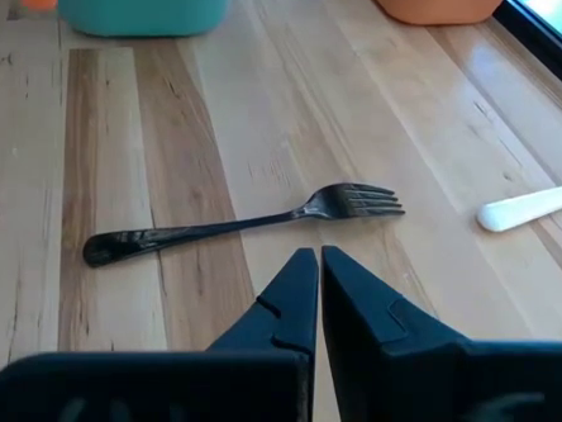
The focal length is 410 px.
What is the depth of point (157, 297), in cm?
19.2
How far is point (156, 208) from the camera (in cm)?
22.2
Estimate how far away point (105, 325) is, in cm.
18.0
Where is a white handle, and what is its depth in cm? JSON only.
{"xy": [503, 214], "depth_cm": 24.7}
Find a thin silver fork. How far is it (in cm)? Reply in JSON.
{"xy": [342, 200], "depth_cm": 23.1}
